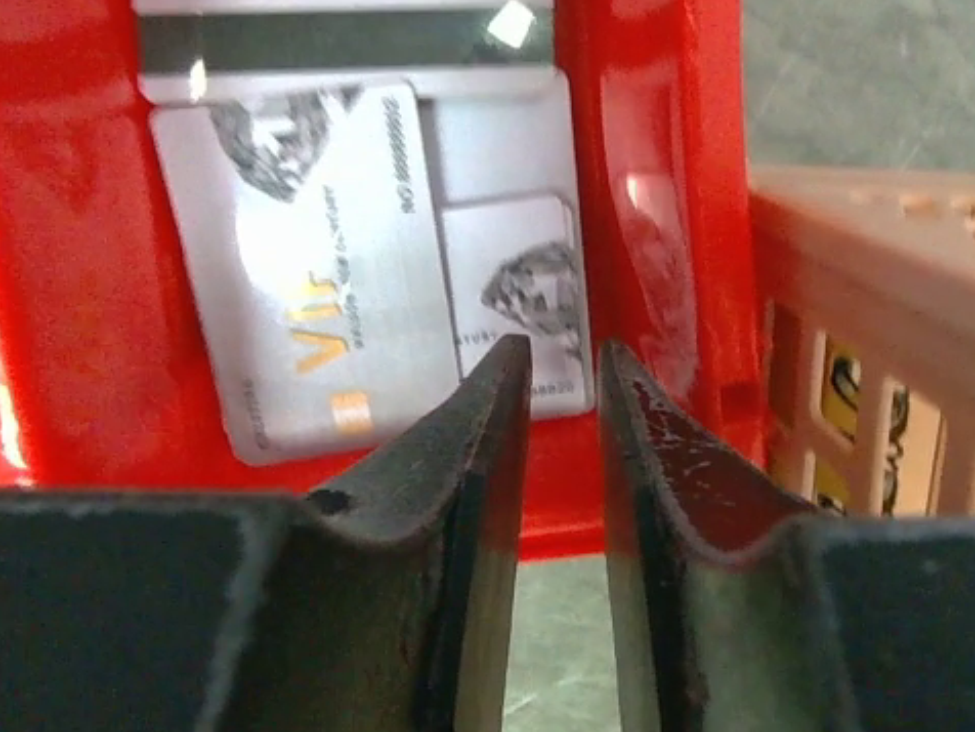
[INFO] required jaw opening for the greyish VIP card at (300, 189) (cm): 5.6
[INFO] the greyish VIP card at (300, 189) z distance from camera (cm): 18.0
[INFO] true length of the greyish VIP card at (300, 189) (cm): 8.4
